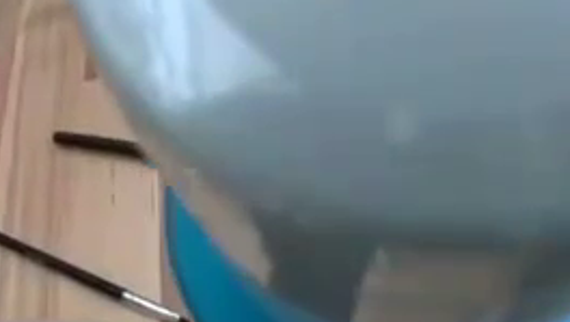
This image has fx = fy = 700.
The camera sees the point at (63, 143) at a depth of 0.391 m.
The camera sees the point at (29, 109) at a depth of 0.412 m.
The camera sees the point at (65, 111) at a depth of 0.407 m.
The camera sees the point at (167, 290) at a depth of 0.323 m.
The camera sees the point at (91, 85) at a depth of 0.418 m.
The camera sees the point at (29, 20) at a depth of 0.463 m.
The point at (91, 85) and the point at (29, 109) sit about 0.037 m from each other.
